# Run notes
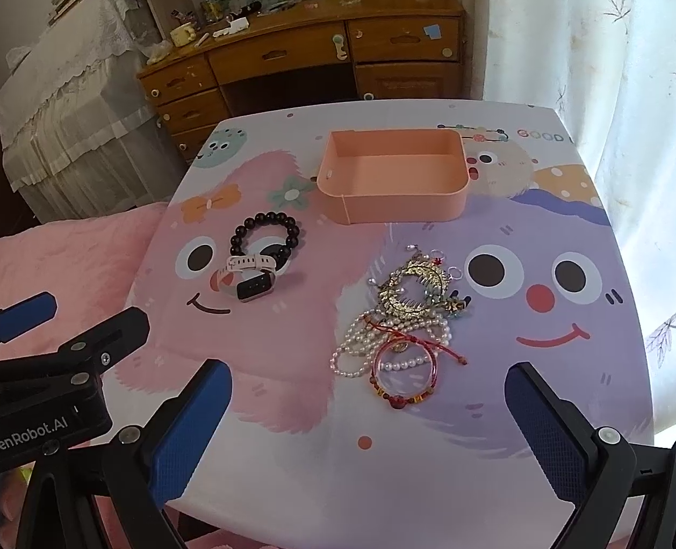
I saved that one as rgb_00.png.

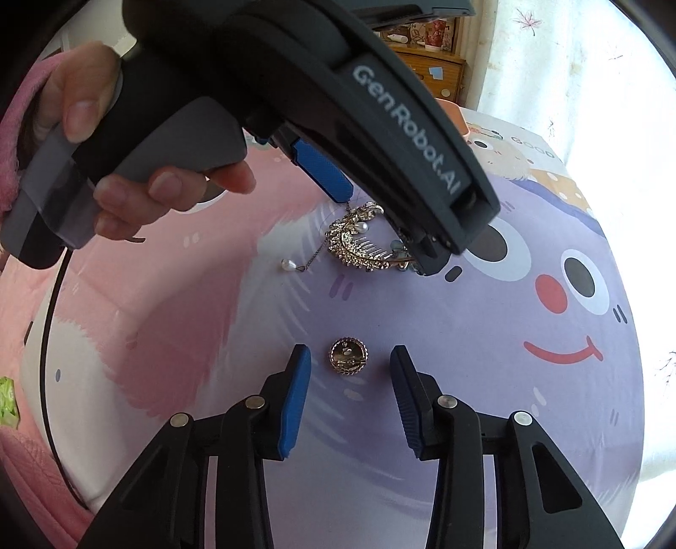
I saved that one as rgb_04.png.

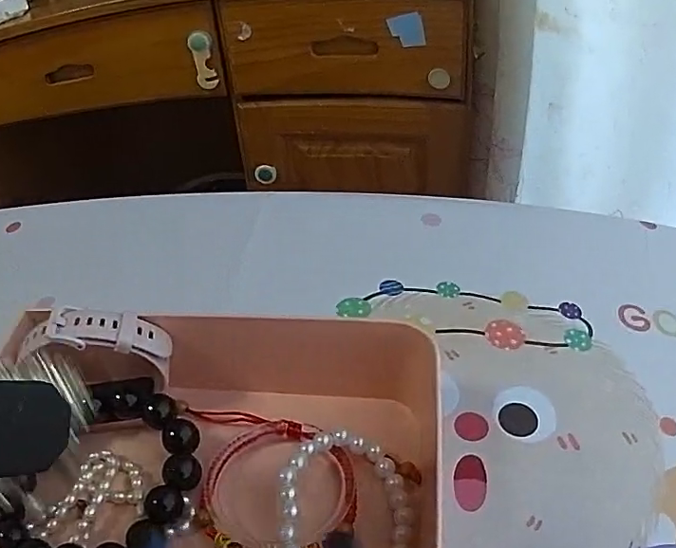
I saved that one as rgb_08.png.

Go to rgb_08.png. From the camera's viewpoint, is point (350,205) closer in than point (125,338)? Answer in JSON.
{"estimate": false}

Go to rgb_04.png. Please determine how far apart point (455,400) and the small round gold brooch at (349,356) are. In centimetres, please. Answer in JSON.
{"estimate_cm": 6.5}

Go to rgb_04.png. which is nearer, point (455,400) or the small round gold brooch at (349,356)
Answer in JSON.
{"estimate": "point (455,400)"}

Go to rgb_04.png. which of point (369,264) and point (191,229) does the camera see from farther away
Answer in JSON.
{"estimate": "point (191,229)"}

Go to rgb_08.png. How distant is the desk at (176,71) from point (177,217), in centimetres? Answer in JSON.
{"estimate_cm": 53.5}

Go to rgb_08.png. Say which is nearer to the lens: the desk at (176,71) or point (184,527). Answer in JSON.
{"estimate": "point (184,527)"}

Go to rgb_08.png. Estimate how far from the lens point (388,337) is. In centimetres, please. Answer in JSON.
{"estimate_cm": 22.6}

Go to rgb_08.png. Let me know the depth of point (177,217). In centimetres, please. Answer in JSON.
{"estimate_cm": 37.6}

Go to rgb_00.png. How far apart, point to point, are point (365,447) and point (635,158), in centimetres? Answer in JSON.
{"estimate_cm": 42.7}

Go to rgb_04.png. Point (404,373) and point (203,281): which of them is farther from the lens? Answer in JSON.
{"estimate": "point (203,281)"}

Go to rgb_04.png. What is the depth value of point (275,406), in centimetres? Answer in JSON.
{"estimate_cm": 7.3}

